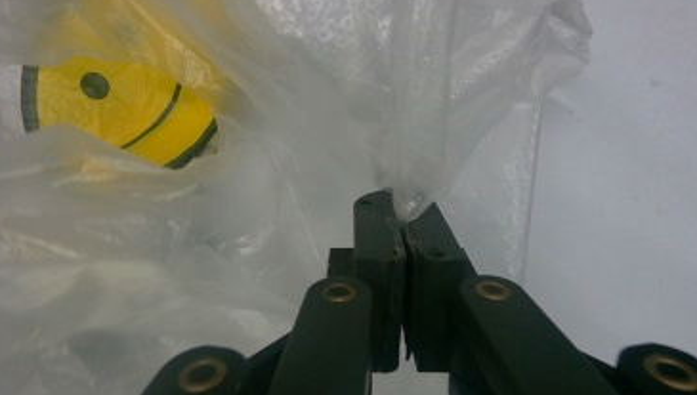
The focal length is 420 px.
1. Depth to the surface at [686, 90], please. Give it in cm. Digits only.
21.7
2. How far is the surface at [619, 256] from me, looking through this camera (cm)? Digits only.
18.9
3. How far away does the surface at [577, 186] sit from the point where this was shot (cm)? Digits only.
19.8
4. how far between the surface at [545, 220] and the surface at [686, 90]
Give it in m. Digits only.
0.114
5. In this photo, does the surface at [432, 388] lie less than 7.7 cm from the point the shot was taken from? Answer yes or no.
No
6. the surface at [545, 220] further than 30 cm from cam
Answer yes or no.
No
